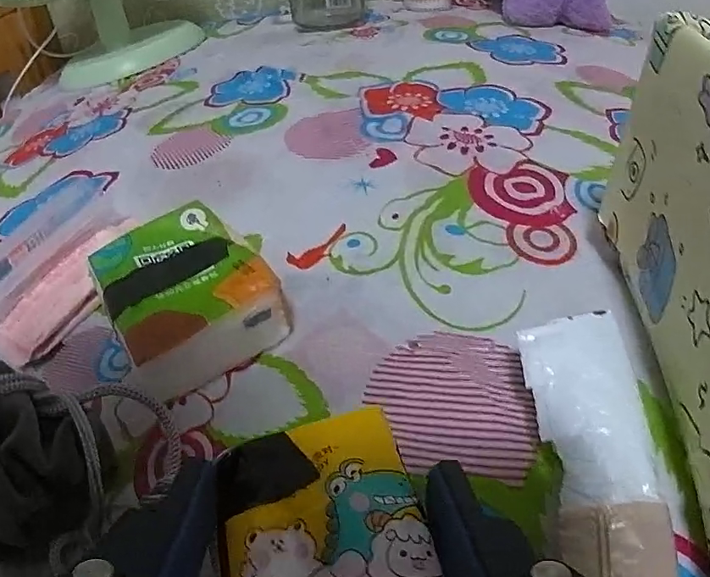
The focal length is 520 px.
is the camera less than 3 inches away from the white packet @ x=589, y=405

No.

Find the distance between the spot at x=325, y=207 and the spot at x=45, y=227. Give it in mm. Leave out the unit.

134

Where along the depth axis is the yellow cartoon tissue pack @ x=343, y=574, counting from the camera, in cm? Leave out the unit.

9.2

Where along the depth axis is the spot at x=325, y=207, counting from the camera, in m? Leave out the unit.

0.236

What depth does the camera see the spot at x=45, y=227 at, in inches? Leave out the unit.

8.5

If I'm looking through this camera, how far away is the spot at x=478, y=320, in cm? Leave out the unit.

17.7

